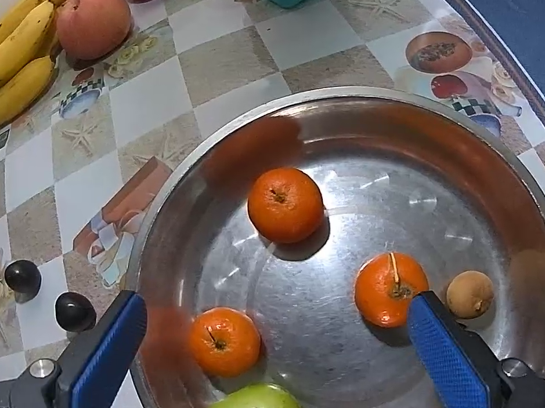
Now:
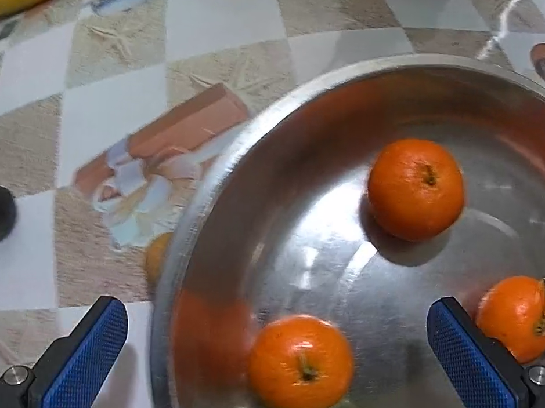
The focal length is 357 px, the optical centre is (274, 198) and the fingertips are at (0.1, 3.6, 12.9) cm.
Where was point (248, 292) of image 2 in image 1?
[187, 300]
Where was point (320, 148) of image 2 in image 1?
[220, 189]
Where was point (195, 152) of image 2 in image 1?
[144, 211]
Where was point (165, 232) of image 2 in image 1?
[126, 271]
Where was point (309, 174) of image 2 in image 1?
[217, 210]
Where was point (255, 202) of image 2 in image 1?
[179, 238]
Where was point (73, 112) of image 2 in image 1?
[62, 198]
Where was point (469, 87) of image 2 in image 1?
[326, 112]
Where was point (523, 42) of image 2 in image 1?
[399, 41]
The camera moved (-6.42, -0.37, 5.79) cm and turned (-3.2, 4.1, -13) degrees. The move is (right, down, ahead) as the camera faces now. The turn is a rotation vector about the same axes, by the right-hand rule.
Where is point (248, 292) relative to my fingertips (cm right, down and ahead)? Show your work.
Same point in image 1: (187, 300)
Lens distortion: small
Without the rotation = (187, 300) rotated by (3.2, -4.1, 13) degrees = (142, 256)
Parallax in x = 142 - 248 = -106 px
Pixels from centre = 142 - 274 = -132 px
Depth = (focal length · move right - pixels from centre · move ahead) / parallax = (357 · (-6.42) - (-132) · 5.79) / (-106) = (-2291.94 - (-764.28)) / (-106) = -1527.66 / (-106) = 14.4 cm
Right of the camera = (x - centre x) · depth / focal length = (248 - 274) · 14.4 / 357 = -1.0 cm
Down from the camera = (y - centre y) · depth / focal length = (292 - 198) · 14.4 / 357 = 3.8 cm
From the fingertips = (right, down, depth) - fingertips = (-1.0, 3.8, 14.4) - (0.1, 3.6, 12.9) = (-1.1, 0.2, 1.5) cm
Between the fingers? maybe
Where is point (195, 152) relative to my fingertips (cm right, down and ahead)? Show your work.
Same point in image 1: (144, 211)
Lens distortion: too large to triangulate
Depth ≈ 16.2 cm
Right of the camera ≈ -3.7 cm
Down from the camera ≈ -2.2 cm
From the fingertips = (right, down, depth) - fingertips = (-3.7, -2.2, 16.2) - (0.1, 3.6, 12.9) = (-3.8, -5.8, 3.3) cm
Between the fingers? no
